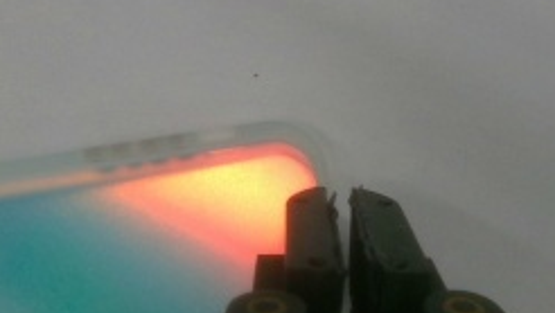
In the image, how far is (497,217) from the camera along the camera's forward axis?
0.353ft

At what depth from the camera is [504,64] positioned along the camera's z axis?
122 millimetres

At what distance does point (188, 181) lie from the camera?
0.400 feet

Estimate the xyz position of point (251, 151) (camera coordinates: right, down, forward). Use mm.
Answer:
(-6, -1, 120)

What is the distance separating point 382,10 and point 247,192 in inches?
2.50

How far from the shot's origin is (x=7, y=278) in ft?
0.379

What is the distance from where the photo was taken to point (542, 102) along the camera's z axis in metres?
0.117

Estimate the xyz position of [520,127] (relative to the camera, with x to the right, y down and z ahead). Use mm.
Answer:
(58, -7, 115)

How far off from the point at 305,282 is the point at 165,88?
76 mm

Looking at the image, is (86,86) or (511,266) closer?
(511,266)

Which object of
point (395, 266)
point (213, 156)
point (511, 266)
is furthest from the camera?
point (213, 156)

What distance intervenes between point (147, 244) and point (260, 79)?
1.97 inches

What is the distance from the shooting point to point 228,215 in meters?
0.109

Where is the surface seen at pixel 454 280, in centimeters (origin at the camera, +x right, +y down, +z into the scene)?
(3.9, 2.7, 10.3)

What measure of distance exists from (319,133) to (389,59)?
0.092ft

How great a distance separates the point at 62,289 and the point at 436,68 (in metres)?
0.101

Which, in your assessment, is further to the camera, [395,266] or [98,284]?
[98,284]

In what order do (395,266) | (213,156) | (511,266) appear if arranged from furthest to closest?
(213,156)
(511,266)
(395,266)

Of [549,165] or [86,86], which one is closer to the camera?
[549,165]

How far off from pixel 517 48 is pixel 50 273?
12.5 cm

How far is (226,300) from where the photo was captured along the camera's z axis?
0.096 m

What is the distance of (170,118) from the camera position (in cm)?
12.7

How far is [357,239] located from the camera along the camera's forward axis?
0.271 feet
